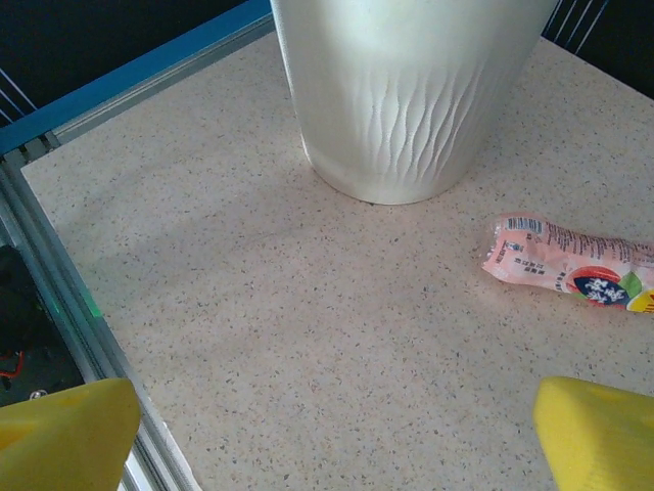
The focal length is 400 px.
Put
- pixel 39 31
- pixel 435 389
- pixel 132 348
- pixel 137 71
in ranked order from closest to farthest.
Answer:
pixel 435 389 < pixel 132 348 < pixel 39 31 < pixel 137 71

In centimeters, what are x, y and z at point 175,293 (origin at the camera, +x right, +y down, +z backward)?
(-16.4, 4.6, -42.7)

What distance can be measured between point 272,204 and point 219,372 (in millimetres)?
198

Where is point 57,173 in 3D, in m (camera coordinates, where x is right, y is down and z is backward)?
(-0.348, -0.098, -0.509)

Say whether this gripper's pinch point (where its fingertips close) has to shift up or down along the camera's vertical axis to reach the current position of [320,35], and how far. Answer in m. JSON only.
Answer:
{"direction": "up", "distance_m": 0.190}

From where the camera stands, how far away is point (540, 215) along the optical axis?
1.483 feet

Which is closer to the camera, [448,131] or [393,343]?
[448,131]

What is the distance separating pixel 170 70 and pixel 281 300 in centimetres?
43.2

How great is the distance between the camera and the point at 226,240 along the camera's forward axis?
45.4 centimetres

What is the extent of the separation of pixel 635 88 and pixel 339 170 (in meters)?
0.447

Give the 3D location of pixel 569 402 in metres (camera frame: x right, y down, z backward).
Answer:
(0.049, 0.031, -0.080)

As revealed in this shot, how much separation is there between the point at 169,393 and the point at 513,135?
1.626 feet

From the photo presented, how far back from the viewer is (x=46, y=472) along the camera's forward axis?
6.5 cm

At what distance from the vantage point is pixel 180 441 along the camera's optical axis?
0.360 metres

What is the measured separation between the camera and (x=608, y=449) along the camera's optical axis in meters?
0.070

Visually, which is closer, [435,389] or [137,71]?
[435,389]

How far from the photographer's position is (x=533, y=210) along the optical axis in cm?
45.5

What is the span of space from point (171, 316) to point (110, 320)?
0.210 ft

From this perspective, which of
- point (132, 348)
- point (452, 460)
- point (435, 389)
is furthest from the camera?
point (132, 348)

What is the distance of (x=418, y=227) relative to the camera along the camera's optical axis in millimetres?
451

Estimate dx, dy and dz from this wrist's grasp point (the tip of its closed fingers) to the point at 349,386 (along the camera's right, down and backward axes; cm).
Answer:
(1.9, 9.4, -28.3)

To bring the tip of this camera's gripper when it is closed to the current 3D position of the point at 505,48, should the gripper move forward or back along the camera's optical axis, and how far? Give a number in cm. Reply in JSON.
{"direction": "forward", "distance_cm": 18.1}

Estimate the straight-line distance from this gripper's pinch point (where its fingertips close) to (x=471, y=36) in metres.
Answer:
0.266

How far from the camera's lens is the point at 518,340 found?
39.0 cm

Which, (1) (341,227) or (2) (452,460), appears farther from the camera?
(1) (341,227)

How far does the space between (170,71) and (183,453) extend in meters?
0.537

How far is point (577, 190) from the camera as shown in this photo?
1.526ft
